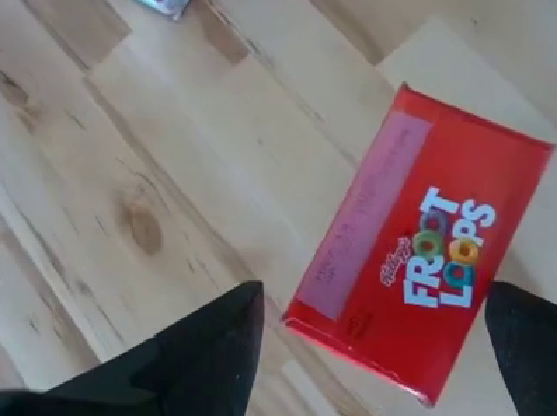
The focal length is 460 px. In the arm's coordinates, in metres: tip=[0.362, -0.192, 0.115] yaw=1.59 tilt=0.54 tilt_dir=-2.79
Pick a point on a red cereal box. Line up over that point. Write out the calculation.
Red cereal box: at (392, 292)
Where the gripper would land: (383, 304)
Gap right in the image ≈ 0.002 m
Gap up in the image ≈ 0.003 m
Image right, in the arm's axes = (cos(yaw), sin(yaw)) = (cos(1.59), sin(1.59)) = (-0.019, 1.000)
Image up, in the arm's axes = (-sin(yaw), cos(yaw)) = (-1.000, -0.019)
Move = gap right · image right + gap up · image up = 0.002 · (-0.019, 1.000) + 0.003 · (-1.000, -0.019) = (-0.003, 0.002) m
Goal = tip + move = (0.362, -0.192) + (-0.003, 0.002) = (0.359, -0.190) m
Distance to move = √((-0.003)² + 0.002²) = 0.004 m
Lined up to begin with (within 0.02 m)? 0.004 < 0.02, so yes
